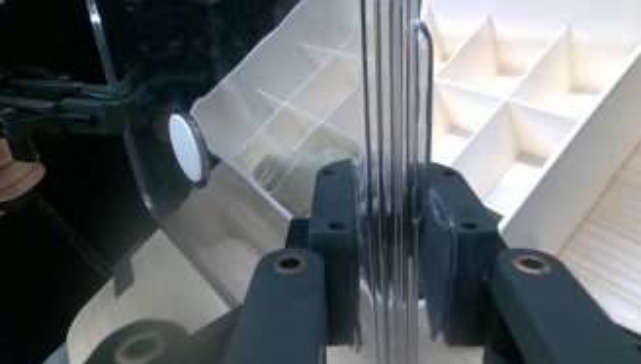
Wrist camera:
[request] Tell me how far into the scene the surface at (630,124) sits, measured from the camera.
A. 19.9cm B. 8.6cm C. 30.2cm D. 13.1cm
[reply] A.
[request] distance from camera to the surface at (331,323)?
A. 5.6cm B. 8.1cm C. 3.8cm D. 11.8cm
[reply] B.
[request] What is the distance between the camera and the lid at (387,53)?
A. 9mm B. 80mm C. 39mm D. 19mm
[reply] B.
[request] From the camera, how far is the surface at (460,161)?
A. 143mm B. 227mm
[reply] B.
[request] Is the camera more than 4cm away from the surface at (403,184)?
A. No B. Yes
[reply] B.
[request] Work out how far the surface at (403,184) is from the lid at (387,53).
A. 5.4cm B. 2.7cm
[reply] B.
